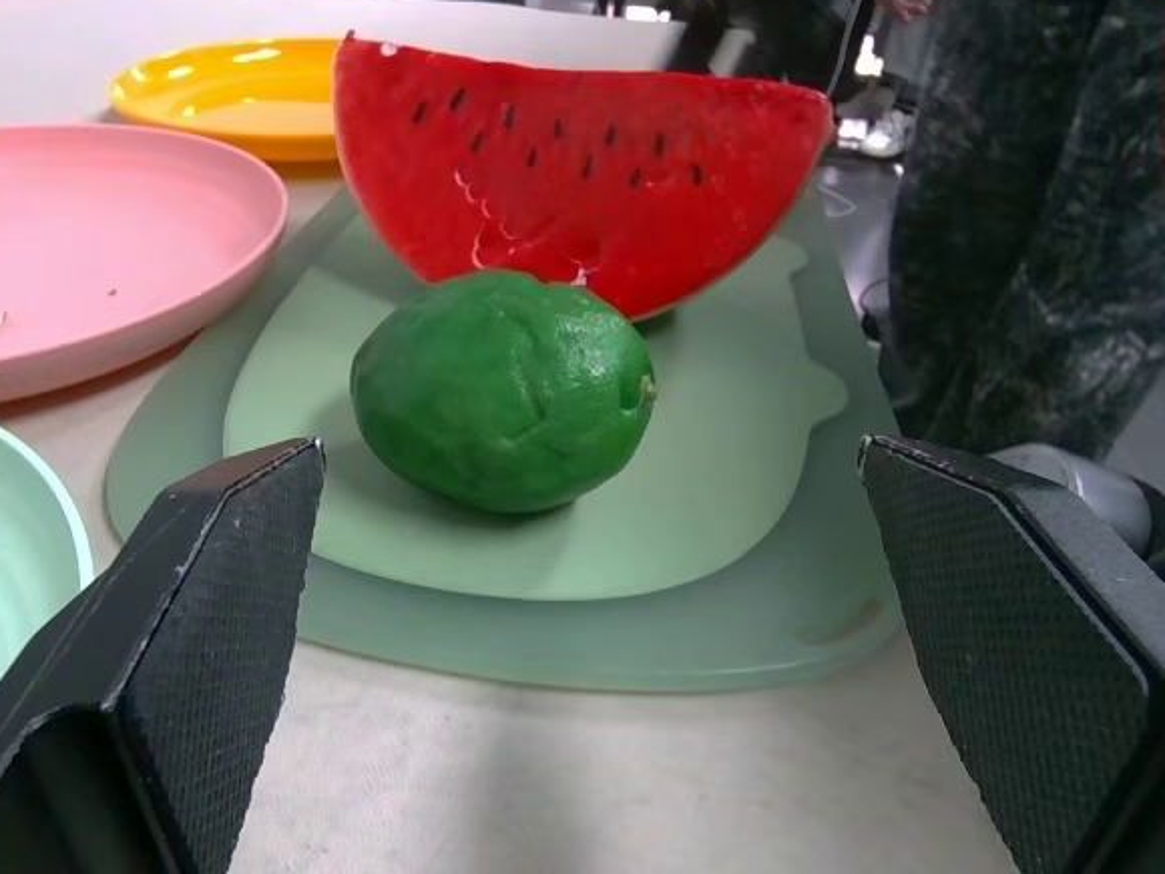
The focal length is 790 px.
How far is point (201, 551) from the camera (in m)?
0.068
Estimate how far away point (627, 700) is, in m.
0.156
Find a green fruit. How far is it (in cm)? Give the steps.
Position in the image: (505, 392)
Endpoints: (378, 326), (633, 454)
Span in pixels = sqrt((633 - 378)^2 + (454 - 326)^2) = 285 px
Real span ≈ 6.2 cm
Distance from the camera = focal length * real span / span in pixels = 790 * 6.2 / 285 = 17.2 cm
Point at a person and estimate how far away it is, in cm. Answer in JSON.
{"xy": [1015, 171], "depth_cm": 85.7}
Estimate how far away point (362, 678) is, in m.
0.157
